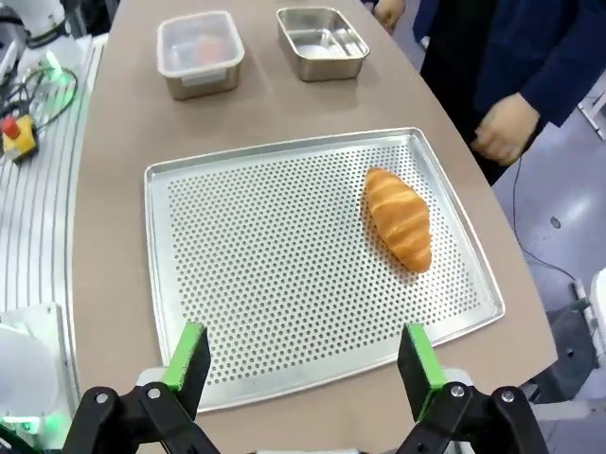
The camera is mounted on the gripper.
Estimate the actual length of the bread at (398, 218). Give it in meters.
roughly 0.136 m
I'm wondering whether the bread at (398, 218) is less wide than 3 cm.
no
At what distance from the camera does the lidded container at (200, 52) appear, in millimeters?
roughly 494 mm
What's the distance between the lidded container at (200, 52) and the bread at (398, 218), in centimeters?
roughly 41.2 cm
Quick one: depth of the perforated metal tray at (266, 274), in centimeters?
roughly 38.1 cm
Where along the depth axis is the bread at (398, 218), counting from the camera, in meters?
roughly 0.382 m
